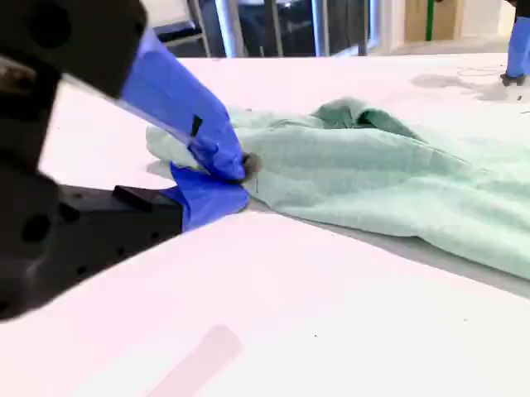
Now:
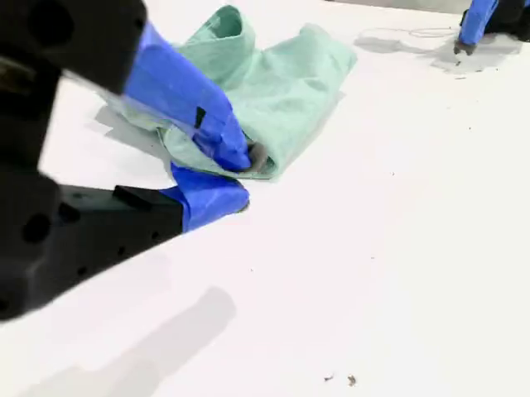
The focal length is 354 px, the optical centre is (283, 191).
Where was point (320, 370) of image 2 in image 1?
out of view
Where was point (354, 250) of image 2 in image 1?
[440, 302]
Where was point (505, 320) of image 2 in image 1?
out of view
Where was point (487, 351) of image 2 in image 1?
out of view
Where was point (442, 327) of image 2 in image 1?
out of view
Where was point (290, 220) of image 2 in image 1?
[356, 267]
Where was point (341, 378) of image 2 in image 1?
out of view
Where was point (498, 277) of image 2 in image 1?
out of view
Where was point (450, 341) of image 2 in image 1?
out of view
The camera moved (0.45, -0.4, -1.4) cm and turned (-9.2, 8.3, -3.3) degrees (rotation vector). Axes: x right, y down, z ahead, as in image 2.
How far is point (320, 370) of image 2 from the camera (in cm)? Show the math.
In image 1: out of view, so can't triangulate
Depth by eye ≈ 13.3 cm
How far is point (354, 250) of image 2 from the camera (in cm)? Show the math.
In image 1: (440, 302)
Lens distortion: too large to triangulate
Depth by eye ≈ 18.1 cm
